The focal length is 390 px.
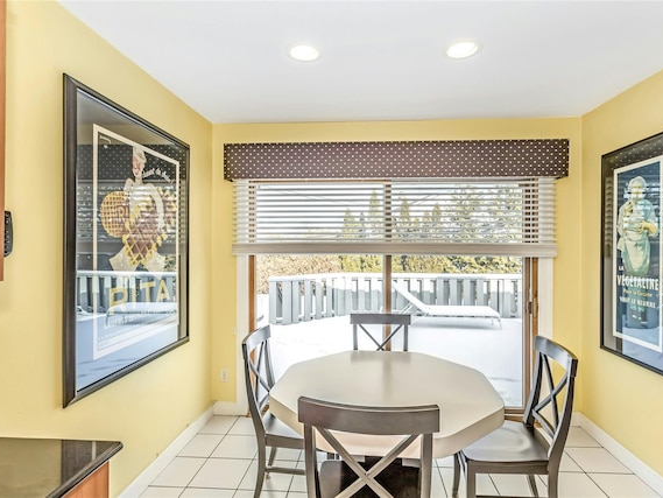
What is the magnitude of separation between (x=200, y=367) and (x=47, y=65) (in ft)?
7.38

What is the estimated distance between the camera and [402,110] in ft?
9.44

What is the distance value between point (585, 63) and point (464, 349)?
2.20m

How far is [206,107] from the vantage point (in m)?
2.90

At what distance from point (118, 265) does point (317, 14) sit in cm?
156

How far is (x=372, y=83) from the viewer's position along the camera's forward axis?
2419mm

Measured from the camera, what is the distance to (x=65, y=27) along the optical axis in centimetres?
173

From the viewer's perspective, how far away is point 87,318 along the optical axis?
1.85 m

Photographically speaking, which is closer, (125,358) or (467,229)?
(125,358)

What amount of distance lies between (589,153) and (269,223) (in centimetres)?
253

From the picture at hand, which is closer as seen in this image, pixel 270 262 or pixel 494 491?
pixel 494 491

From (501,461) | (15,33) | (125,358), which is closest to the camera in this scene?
(15,33)

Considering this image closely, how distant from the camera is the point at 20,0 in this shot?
4.98 feet

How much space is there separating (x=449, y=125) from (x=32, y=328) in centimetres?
290

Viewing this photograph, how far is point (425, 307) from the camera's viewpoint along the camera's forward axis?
325 centimetres

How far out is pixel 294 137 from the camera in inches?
126

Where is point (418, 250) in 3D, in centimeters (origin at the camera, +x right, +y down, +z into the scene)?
(70, 1, 309)

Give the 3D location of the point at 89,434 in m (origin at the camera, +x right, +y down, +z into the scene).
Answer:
(-1.13, 0.87, 1.87)

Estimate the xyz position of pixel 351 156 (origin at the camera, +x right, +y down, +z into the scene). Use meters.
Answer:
(0.16, -0.73, 3.10)

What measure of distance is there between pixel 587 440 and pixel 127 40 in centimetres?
386

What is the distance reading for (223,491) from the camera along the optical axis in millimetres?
2291

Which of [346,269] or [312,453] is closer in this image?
[312,453]

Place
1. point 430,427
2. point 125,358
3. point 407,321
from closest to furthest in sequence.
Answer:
point 430,427 < point 125,358 < point 407,321
